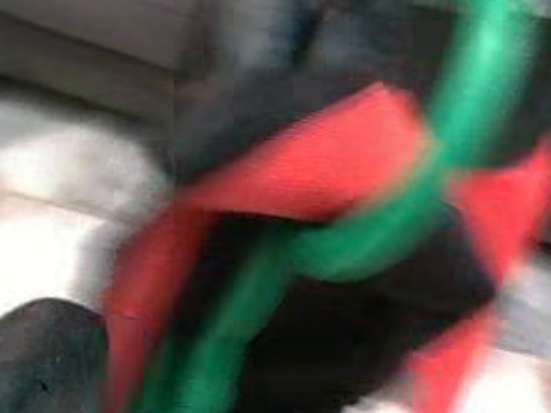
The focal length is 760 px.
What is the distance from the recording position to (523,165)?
2.584ft

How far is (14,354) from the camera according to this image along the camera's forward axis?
0.252 feet

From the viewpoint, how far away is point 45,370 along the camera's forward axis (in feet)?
0.250

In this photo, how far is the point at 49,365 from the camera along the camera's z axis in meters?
0.078

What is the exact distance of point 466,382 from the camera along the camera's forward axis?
96.9 cm
